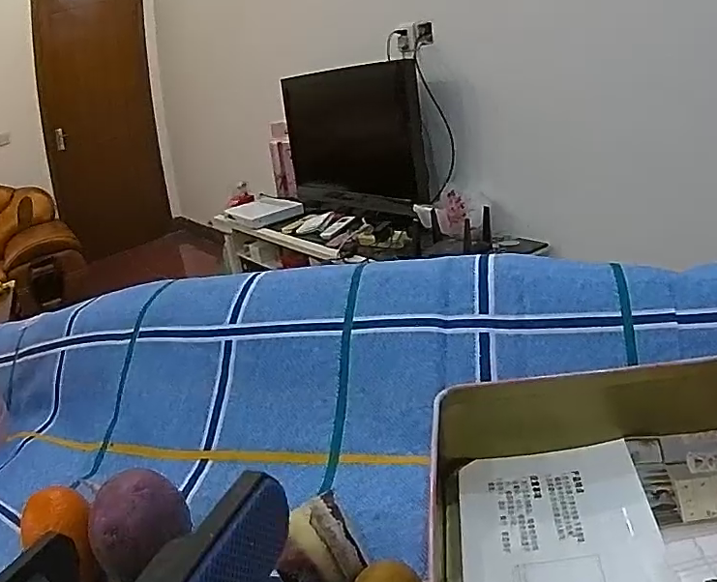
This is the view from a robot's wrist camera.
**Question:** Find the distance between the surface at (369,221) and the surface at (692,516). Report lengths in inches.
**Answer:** about 69 in

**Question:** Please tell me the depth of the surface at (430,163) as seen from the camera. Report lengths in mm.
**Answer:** about 1873 mm

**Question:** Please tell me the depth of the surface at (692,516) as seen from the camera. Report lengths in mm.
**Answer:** about 203 mm

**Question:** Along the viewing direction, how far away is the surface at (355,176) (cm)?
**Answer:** about 202 cm

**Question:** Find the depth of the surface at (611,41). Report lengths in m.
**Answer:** about 1.23 m

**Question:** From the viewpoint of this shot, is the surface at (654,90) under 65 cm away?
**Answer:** no

